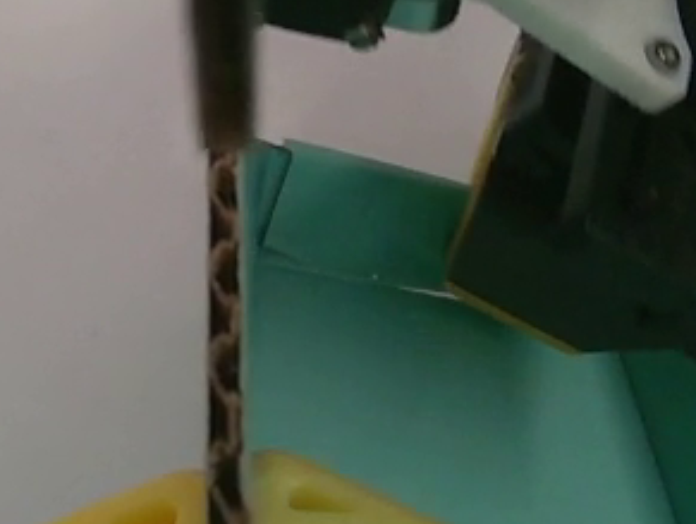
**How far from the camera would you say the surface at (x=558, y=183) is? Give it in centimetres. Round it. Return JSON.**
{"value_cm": 17}

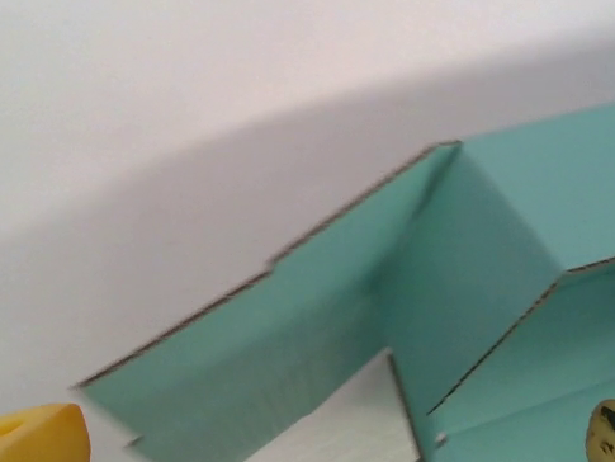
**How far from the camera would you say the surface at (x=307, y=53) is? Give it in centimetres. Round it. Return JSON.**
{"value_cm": 22}

